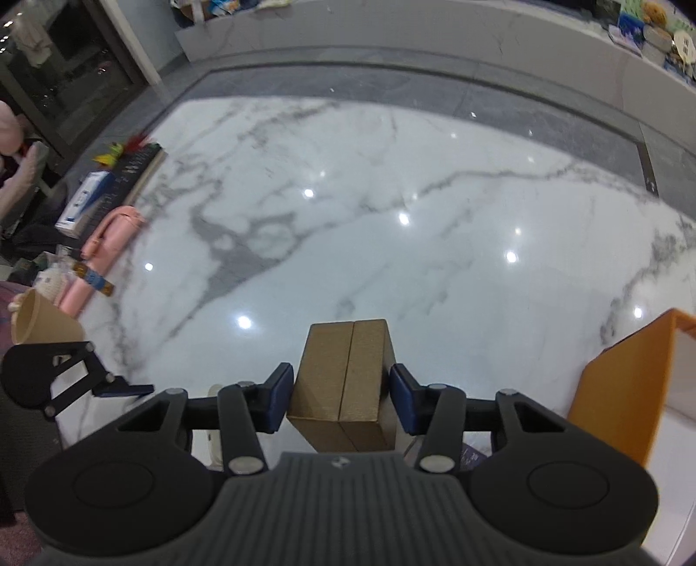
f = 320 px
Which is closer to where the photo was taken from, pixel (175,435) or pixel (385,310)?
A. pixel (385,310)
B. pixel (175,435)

B

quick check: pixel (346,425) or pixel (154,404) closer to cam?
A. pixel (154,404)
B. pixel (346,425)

A

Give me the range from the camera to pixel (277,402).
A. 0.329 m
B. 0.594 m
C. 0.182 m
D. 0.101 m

D

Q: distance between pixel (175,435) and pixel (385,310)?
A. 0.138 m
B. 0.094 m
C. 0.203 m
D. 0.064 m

C

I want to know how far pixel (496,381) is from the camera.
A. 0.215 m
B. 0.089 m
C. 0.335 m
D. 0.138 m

A

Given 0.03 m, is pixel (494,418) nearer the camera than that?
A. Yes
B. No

B

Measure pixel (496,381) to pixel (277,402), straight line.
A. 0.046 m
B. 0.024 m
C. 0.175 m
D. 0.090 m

C

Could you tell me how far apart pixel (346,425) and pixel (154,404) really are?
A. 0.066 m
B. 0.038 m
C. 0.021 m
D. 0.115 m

A

